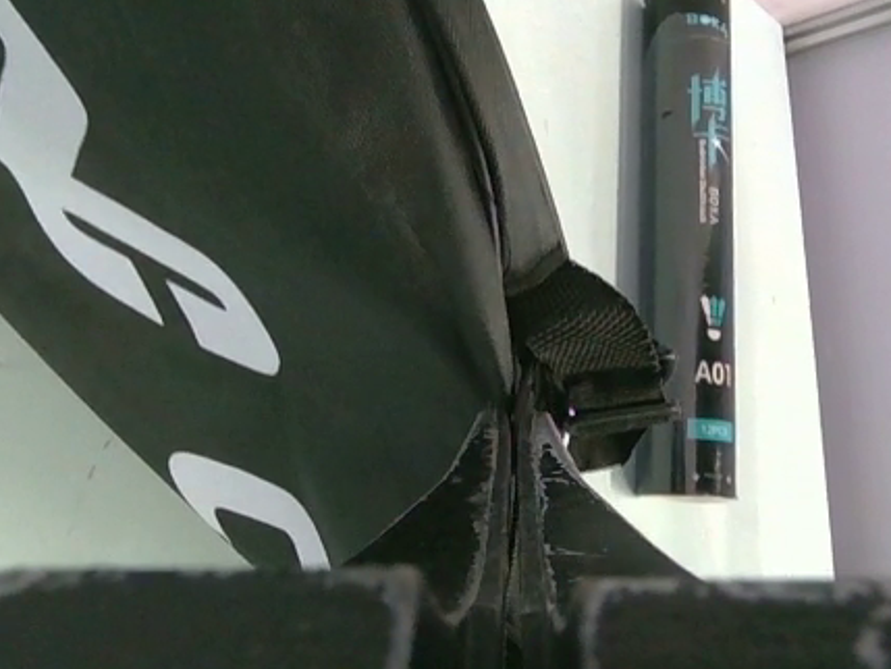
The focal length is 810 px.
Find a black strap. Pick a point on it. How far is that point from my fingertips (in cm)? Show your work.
Where the fingertips would meet: at (516, 425), depth ≈ 14.9 cm
Black strap: at (595, 352), depth ≈ 15.7 cm
Ahead = object depth - fingertip depth = 15.7 - 14.9 = 0.8 cm
Right of the fingertips ≈ 1.5 cm
Down from the fingertips ≈ -1.3 cm
Total distance = sqrt(ahead^2 + right^2 + down^2) = sqrt(0.8^2 + 1.5^2 + (-1.3)^2) = 2.1 cm
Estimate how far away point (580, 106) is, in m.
0.56
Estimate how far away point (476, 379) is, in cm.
14.8
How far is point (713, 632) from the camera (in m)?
0.03
